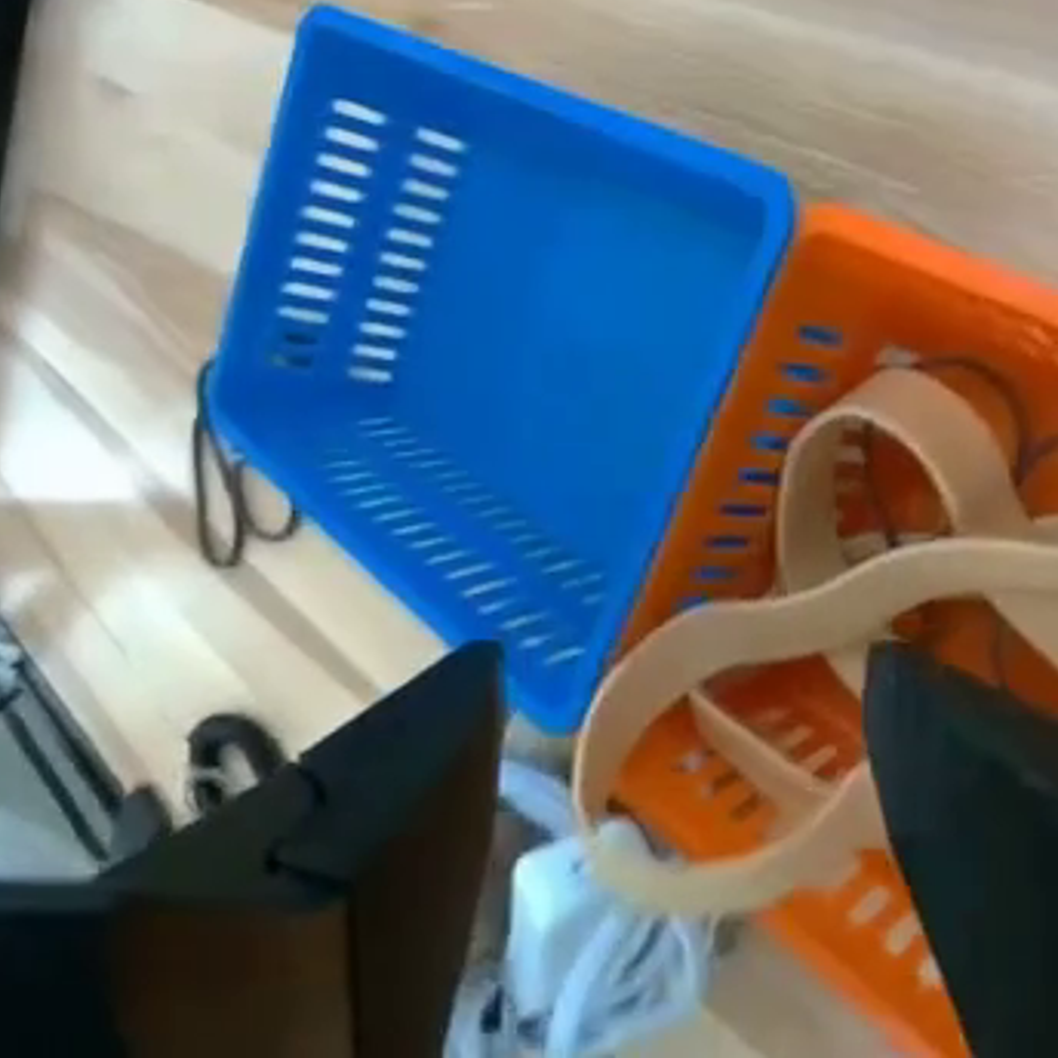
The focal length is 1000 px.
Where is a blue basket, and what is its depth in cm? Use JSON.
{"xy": [512, 256], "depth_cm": 27.6}
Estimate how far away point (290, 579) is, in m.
0.356
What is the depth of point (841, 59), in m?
0.219
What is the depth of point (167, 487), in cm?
40.8
